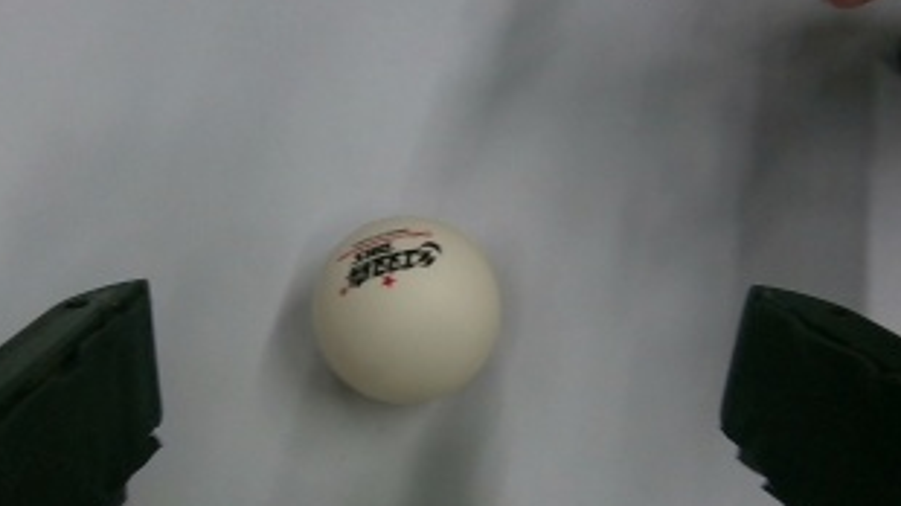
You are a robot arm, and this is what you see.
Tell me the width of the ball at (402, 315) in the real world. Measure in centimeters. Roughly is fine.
Approximately 4 centimeters.

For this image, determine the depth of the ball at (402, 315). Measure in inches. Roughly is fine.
It's roughly 5 inches from the lens.

